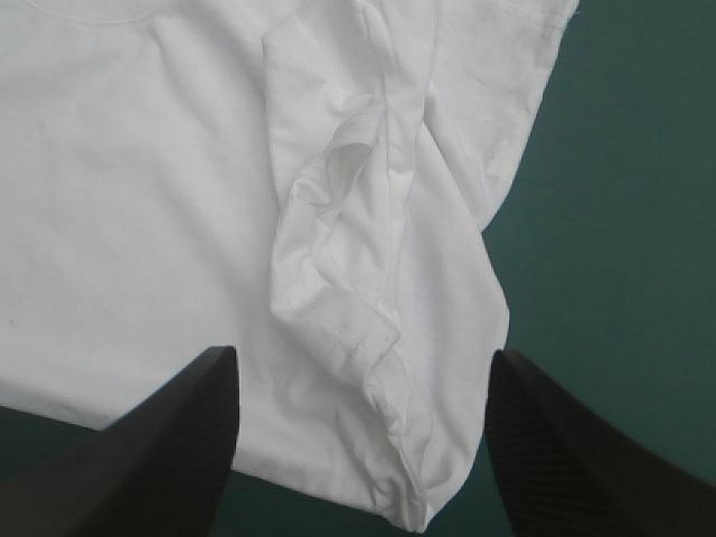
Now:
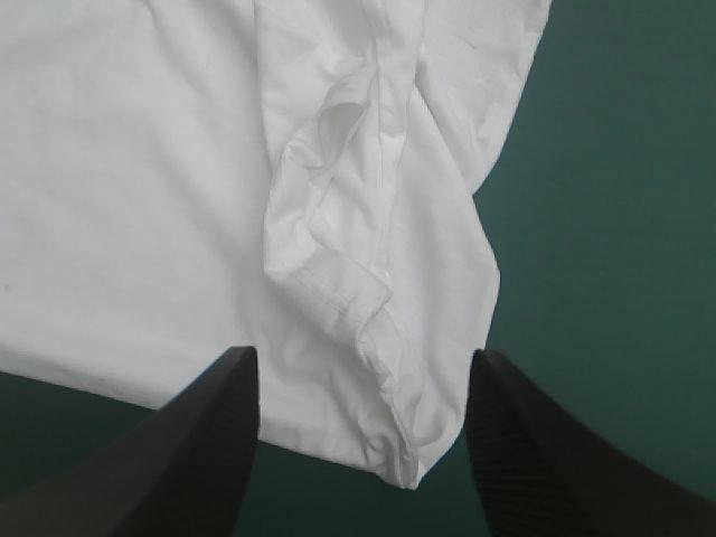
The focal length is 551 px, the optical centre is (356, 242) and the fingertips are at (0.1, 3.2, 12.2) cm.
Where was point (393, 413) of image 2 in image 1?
[401, 456]
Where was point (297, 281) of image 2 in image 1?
[303, 321]
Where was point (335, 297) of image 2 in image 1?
[342, 337]
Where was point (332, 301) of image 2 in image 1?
[340, 342]
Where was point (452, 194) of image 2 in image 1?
[461, 230]
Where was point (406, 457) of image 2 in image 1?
[415, 501]
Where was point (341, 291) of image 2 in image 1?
[349, 332]
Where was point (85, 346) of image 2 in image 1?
[87, 382]
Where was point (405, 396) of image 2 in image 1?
[413, 439]
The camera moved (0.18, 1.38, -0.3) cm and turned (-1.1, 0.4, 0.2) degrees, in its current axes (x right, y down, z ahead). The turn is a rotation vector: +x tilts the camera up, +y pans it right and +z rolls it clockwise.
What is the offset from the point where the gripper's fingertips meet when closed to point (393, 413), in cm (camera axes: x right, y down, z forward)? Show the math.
Same point in image 1: (401, 456)
Lens distortion: small
Without the rotation = (401, 456) rotated by (1.1, -0.4, -0.2) degrees = (398, 444)
Shift in y = 444 - 413 = 31 px
Pixels from centre = 444 - 242 = 202 px
Depth = (focal length * move down - pixels from centre * move ahead) / shift = (551 * 1.38 - 202 * (-0.3)) / 31 = (760.38 - (-60.6)) / 31 = 820.98 / 31 = 26.5 cm
Right of the camera = (x - centre x) * depth / focal length = (393 - 356) * 26.5 / 551 = 1.8 cm
Down from the camera = (y - centre y) * depth / focal length = (413 - 242) * 26.5 / 551 = 8.2 cm
From the fingertips = (right, down, depth) - fingertips = (1.8, 8.2, 26.5) - (0.1, 3.2, 12.2) = (1.7, 5.0, 14.3) cm
Is that point where the fingertips would close? no
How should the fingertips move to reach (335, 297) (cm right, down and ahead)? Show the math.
Same point in image 1: (342, 337)
Lens distortion: small
Without the rotation = (342, 337) rotated by (1.1, -0.4, -0.2) degrees = (339, 326)
Shift in y = 326 - 297 = 29 px
Pixels from centre = 326 - 242 = 84 px
Depth = (focal length * move down - pixels from centre * move ahead) / shift = (551 * 1.38 - 84 * (-0.3)) / 29 = (760.38 - (-25.2)) / 29 = 785.58 / 29 = 27.1 cm
Right of the camera = (x - centre x) * depth / focal length = (335 - 356) * 27.1 / 551 = -1.0 cm
Down from the camera = (y - centre y) * depth / focal length = (297 - 242) * 27.1 / 551 = 2.7 cm
From the fingertips = (right, down, depth) - fingertips = (-1.0, 2.7, 27.1) - (0.1, 3.2, 12.2) = (-1.1, -0.5, 14.9) cm
Is that point where the fingertips would close? no
